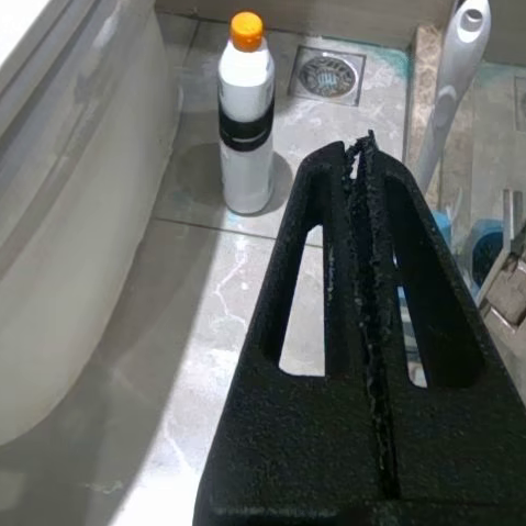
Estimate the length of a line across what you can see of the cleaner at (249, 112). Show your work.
Real size ≈ 6.0 cm
Opposite edges: (218, 113), (274, 112)
Apparent size = √((274 - 218)² + (113 - 112)²) = 56 px
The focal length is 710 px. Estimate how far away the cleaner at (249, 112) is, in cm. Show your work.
Distance = focal length × real size / apparent size = 710 × 6.0 / 56 = 76.1 cm
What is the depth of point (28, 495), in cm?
69.6
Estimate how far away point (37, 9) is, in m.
0.438
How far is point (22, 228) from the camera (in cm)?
49.2
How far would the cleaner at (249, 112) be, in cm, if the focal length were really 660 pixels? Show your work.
Distance = focal length × real size / apparent size = 660 × 6.0 / 56 = 70.7 cm
